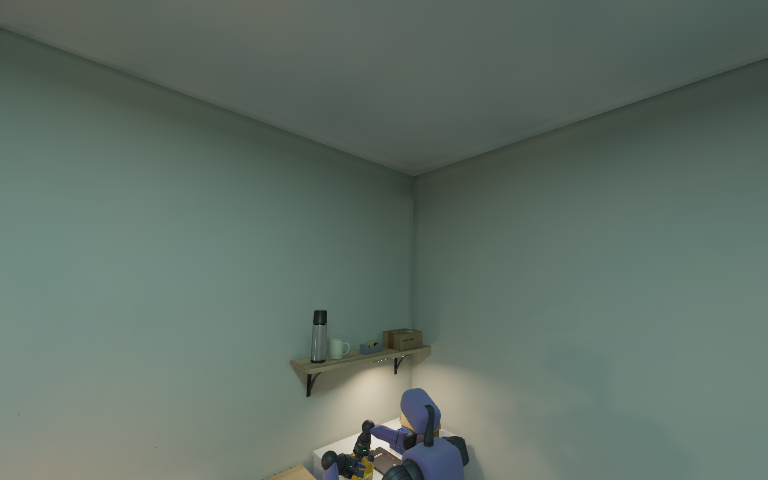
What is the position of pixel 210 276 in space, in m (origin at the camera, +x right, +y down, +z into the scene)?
(-0.802, 0.169, 1.380)

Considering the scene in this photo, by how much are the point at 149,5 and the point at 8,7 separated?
46.3cm

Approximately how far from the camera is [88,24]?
1007 mm

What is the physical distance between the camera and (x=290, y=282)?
1631mm

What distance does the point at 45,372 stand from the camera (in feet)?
3.362

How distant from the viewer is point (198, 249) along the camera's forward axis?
4.455 ft

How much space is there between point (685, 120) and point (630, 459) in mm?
1424

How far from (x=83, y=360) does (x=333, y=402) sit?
114.9cm

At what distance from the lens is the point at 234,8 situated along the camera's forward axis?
93.6cm

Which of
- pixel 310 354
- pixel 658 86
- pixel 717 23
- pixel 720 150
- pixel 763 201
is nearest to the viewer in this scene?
pixel 717 23

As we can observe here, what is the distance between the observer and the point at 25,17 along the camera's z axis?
98.5cm

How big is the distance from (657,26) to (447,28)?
675 millimetres

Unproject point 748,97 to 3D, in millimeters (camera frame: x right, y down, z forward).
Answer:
(1354, -529, 1110)

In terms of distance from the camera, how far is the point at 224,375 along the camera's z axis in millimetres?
1381

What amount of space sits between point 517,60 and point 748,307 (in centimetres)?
120.9

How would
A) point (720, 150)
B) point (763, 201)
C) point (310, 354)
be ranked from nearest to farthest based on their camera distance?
point (763, 201)
point (720, 150)
point (310, 354)

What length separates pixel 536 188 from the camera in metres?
1.654

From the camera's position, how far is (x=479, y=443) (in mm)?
1740

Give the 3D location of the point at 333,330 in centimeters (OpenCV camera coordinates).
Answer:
(-30.1, 54.0, 178.0)

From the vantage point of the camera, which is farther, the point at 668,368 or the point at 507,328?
the point at 507,328

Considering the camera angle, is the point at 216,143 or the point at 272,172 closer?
the point at 216,143

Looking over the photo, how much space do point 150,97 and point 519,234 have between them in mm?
1916

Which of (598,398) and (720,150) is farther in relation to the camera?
(598,398)
